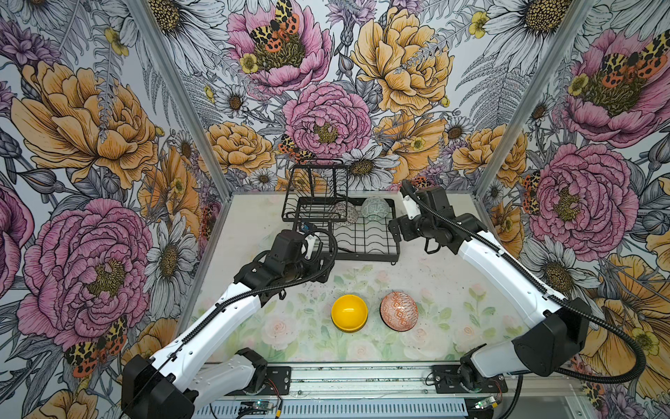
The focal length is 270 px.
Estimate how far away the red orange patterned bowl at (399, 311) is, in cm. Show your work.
Endpoints: (379, 311), (419, 311)
Physical size ≈ 12.4 cm
Size in the image = 419 - 379 = 40 px
Depth = focal length * physical size / size in the image = 270 * 12.4 / 40 = 83.7 cm
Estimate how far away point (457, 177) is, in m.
1.224
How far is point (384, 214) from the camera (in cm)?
112.1
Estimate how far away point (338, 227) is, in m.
1.089
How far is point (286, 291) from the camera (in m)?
0.631
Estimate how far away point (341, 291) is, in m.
0.927
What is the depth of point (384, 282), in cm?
95.3
